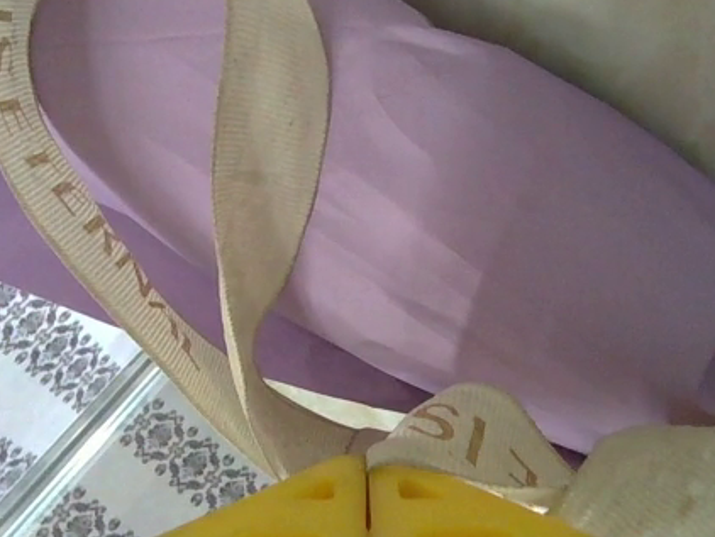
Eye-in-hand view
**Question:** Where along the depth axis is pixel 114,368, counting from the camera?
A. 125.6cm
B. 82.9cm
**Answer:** B. 82.9cm

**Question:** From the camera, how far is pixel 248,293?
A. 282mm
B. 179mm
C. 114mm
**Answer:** C. 114mm

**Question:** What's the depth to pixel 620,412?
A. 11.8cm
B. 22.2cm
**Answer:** A. 11.8cm

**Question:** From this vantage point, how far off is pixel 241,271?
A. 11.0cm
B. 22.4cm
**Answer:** A. 11.0cm

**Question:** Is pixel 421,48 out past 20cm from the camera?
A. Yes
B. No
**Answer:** B. No

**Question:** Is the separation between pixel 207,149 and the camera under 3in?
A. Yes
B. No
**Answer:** B. No

